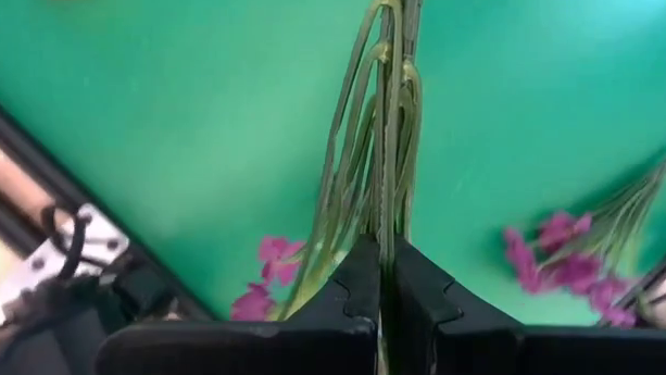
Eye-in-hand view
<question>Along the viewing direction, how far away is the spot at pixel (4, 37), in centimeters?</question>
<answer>Roughly 30.9 centimeters.</answer>
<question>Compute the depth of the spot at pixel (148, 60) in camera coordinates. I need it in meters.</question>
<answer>Close to 0.320 meters.</answer>
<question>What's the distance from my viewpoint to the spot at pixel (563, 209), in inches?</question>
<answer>About 14.3 inches.</answer>
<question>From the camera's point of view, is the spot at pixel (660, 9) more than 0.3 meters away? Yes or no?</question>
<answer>yes</answer>
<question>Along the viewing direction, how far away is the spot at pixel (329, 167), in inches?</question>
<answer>13.3 inches from the camera.</answer>
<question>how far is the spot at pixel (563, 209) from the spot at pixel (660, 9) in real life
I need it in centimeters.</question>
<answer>Close to 22.7 centimeters.</answer>
